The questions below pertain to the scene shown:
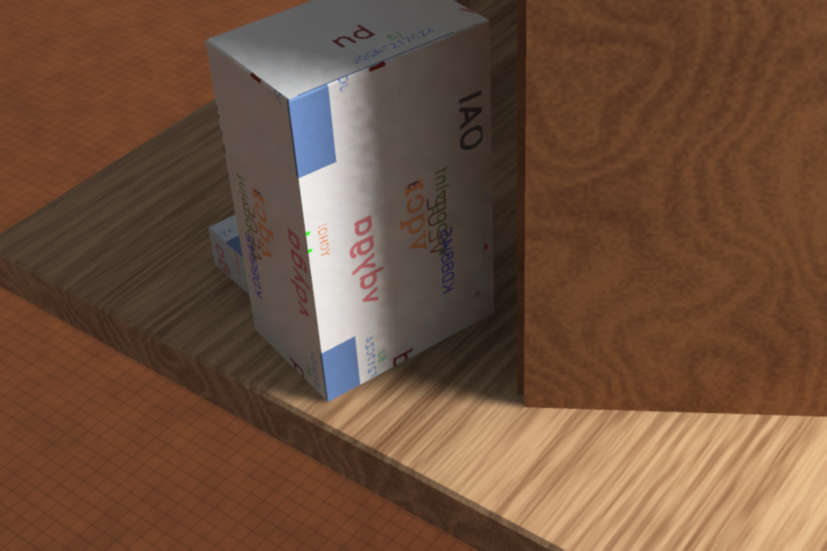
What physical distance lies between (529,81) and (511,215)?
22.4cm

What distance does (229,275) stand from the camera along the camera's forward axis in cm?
64.9

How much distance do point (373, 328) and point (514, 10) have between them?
0.373m

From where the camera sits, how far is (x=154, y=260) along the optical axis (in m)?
0.666

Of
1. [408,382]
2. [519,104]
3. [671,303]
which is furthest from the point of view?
[408,382]

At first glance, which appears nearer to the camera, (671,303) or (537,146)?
(537,146)

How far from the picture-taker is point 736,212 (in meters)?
0.488

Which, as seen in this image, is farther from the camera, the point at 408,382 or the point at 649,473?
the point at 408,382

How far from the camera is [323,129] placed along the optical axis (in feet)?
1.613

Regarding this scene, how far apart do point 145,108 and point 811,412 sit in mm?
2192

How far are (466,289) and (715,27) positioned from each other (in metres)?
0.199

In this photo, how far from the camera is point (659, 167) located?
479 millimetres

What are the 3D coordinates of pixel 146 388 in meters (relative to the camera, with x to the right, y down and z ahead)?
(-0.411, 0.174, 1.925)

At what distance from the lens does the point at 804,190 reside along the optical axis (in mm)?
479

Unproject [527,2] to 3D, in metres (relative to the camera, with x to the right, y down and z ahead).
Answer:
(0.040, -0.096, 0.440)

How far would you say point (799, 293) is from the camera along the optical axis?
0.511 meters

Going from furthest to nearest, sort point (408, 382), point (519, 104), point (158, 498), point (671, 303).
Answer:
1. point (158, 498)
2. point (408, 382)
3. point (671, 303)
4. point (519, 104)

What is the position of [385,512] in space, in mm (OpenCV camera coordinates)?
(-38, 324, 1709)

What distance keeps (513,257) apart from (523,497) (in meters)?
0.163

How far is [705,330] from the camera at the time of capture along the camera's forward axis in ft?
1.731

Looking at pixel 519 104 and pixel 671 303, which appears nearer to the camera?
pixel 519 104

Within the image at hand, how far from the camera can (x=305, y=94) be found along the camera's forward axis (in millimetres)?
478

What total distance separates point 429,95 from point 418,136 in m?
0.019
